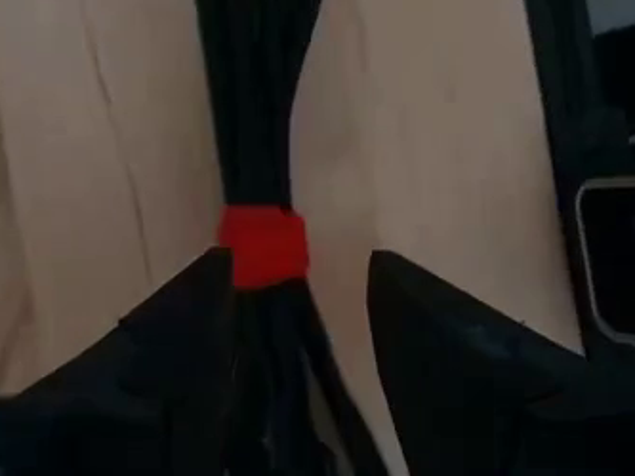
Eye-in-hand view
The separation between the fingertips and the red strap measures 3.5 cm.
